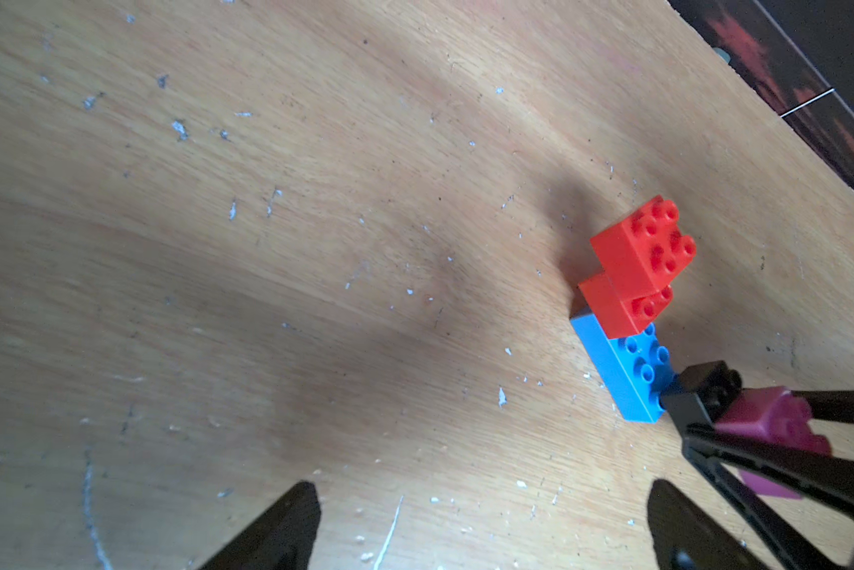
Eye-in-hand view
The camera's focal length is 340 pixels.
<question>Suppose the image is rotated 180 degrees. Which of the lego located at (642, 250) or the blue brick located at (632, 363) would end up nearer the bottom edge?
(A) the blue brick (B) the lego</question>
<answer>B</answer>
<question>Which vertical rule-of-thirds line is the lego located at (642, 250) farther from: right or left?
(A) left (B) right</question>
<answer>A</answer>
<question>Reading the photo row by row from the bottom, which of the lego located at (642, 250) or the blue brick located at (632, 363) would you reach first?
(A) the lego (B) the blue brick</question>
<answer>B</answer>
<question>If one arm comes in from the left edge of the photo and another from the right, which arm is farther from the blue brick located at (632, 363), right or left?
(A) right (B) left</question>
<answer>B</answer>
